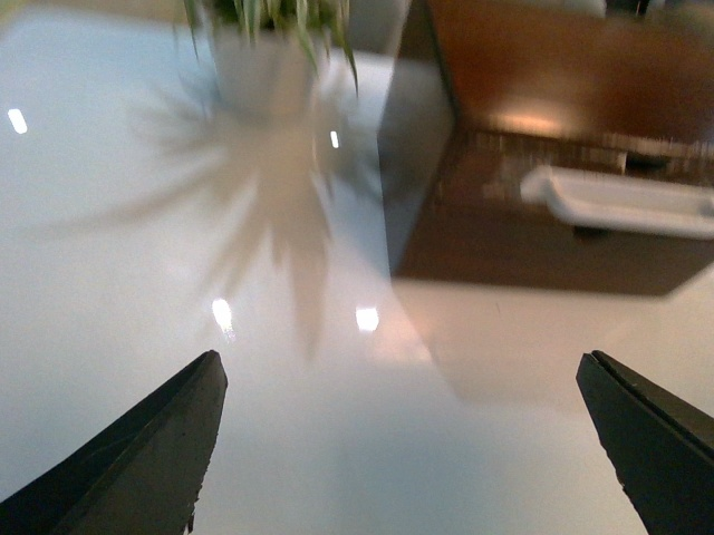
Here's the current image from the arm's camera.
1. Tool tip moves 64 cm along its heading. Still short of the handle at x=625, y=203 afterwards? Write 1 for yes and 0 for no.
0
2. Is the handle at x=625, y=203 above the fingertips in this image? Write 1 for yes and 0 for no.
1
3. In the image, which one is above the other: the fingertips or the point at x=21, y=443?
the fingertips
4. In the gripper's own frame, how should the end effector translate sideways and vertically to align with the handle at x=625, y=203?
21.7 cm right; 6.8 cm down
